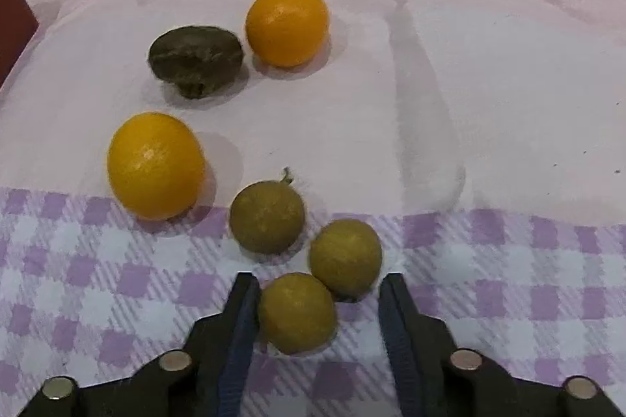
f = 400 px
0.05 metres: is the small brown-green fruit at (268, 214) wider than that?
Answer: no
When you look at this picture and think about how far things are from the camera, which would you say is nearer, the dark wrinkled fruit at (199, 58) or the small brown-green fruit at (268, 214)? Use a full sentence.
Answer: For the dark wrinkled fruit at (199, 58) versus the small brown-green fruit at (268, 214), closer to the camera is the small brown-green fruit.
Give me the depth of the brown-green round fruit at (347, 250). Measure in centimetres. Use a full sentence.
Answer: From where the picture was taken, the brown-green round fruit at (347, 250) is about 12 centimetres away.
